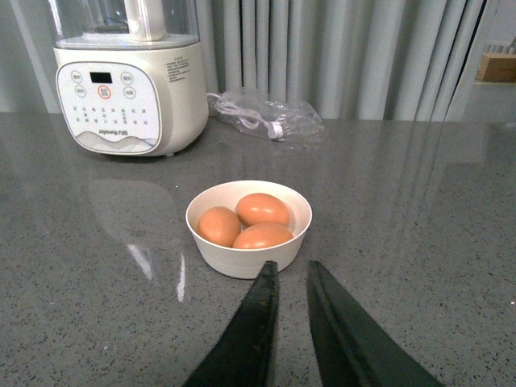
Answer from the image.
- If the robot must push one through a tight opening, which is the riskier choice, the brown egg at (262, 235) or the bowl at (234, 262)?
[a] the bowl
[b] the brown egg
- [a]
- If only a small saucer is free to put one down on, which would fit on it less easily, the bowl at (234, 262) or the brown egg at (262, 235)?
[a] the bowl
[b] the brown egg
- [a]
